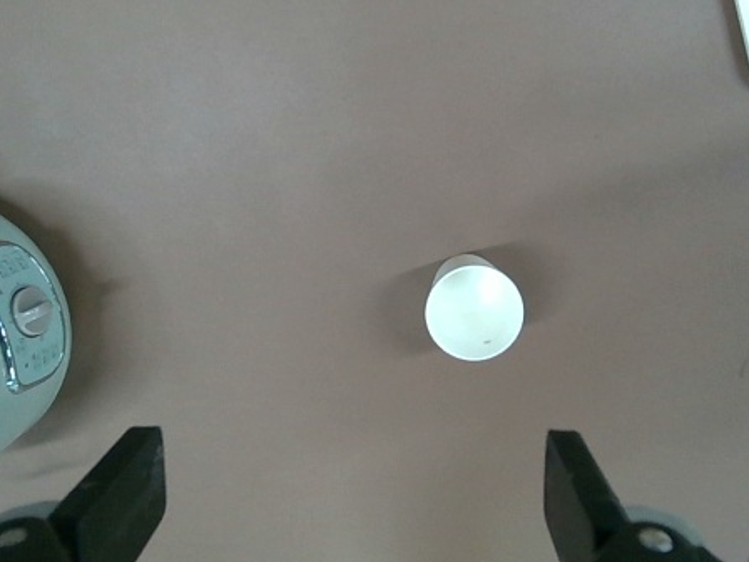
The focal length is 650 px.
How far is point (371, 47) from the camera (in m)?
0.553
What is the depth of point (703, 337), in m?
0.592
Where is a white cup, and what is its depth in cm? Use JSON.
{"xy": [473, 303], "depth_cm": 51.3}
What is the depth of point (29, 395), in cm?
52.6
